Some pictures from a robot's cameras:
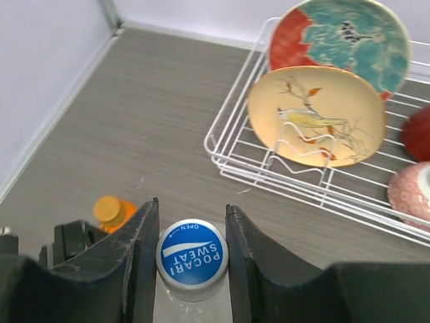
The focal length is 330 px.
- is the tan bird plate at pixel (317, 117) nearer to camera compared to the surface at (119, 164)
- Yes
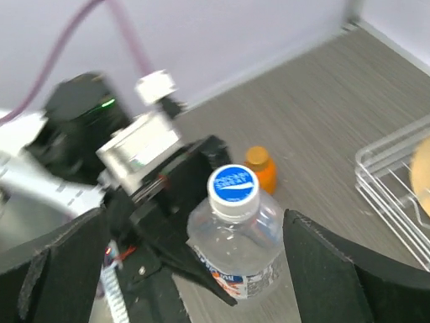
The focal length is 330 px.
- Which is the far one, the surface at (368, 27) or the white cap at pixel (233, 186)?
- The surface at (368, 27)
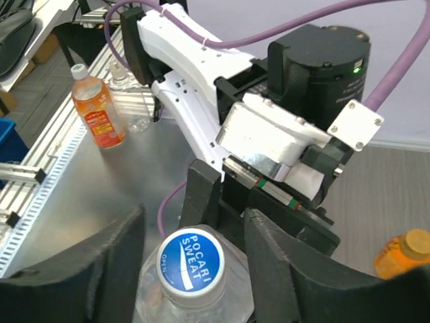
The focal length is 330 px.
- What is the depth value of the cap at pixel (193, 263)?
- 5.0 inches
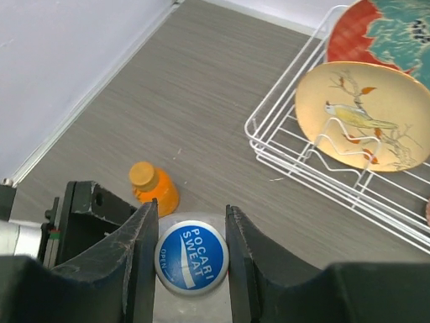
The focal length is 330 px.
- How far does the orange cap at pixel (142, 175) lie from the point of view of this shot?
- 18.5 inches
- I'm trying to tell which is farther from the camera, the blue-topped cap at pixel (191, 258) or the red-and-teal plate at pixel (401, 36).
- The red-and-teal plate
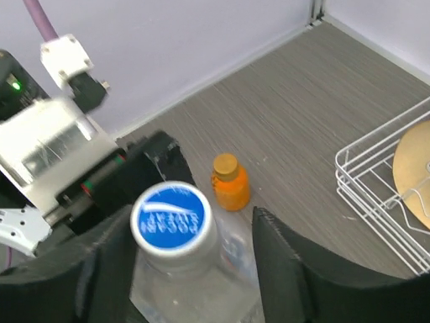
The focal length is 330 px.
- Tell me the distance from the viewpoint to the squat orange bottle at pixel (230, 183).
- 20.7 inches
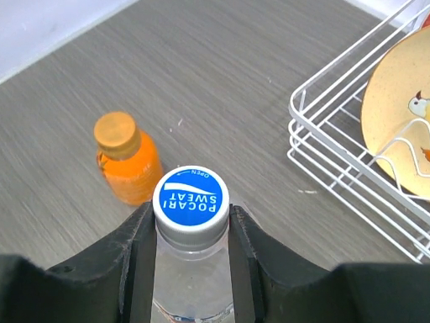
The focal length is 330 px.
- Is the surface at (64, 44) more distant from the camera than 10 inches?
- Yes
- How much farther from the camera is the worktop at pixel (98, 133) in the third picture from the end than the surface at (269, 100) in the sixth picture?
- 7.9 inches
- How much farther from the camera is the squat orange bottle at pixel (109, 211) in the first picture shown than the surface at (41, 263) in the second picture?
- 14.1 inches
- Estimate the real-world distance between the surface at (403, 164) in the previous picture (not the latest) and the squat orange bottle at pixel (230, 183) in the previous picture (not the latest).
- 10.4 inches
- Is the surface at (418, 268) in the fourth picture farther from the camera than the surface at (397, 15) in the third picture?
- No
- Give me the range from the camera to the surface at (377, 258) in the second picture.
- 3.5 inches
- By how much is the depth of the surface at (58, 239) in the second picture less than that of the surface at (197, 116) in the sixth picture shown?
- 13.7 inches
